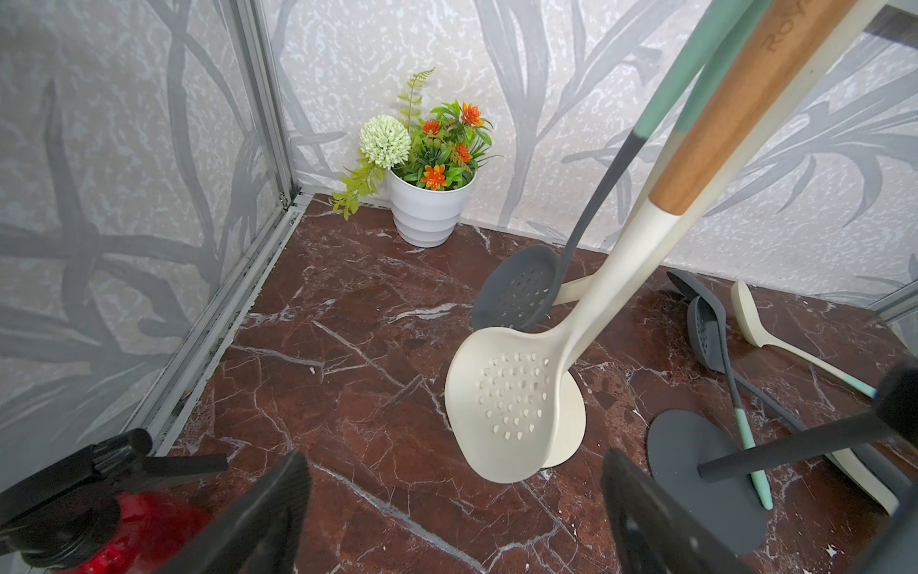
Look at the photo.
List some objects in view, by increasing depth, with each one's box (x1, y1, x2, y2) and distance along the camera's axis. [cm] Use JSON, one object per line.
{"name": "cream slotted spoon", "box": [445, 0, 854, 483], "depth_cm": 26.8}
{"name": "dark gray utensil stand", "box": [648, 365, 918, 554], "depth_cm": 38.4}
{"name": "potted artificial plant", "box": [332, 69, 492, 247], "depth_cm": 41.9}
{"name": "gray spatula", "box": [667, 271, 773, 509], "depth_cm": 47.0}

